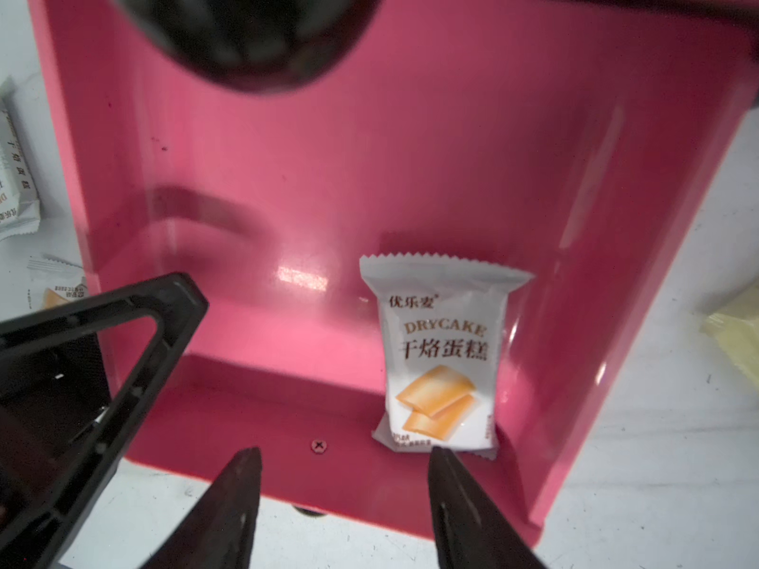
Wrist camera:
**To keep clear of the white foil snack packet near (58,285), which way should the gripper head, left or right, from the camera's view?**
Right

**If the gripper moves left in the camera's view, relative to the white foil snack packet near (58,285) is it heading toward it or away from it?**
Toward it

